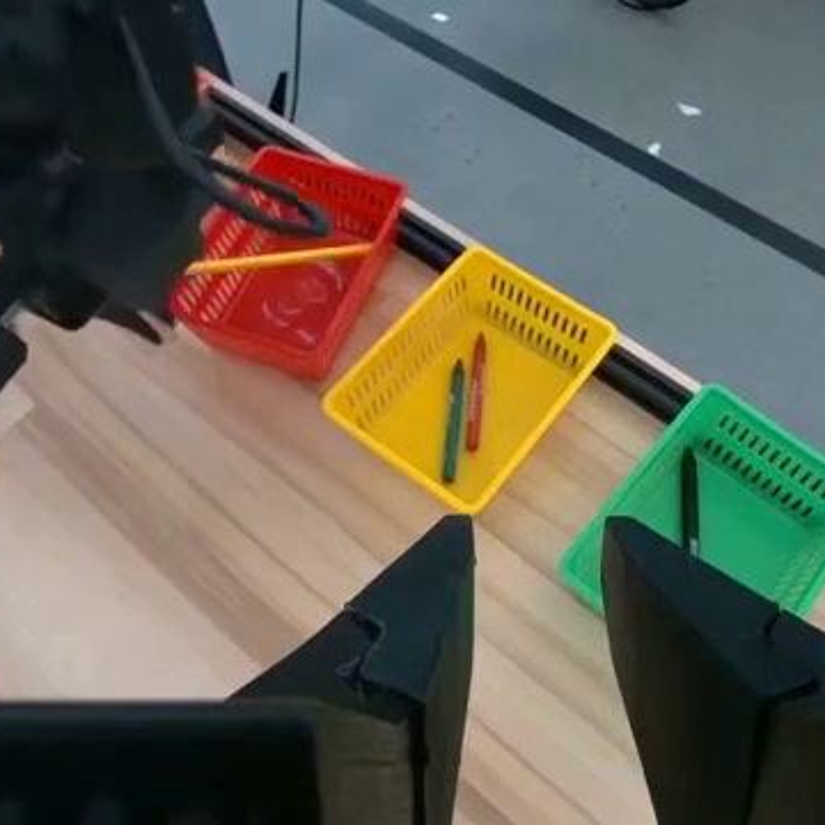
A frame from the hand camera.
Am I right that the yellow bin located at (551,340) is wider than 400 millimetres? no
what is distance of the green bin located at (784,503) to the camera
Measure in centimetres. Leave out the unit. 45.5
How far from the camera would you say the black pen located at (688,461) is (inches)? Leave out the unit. 18.6
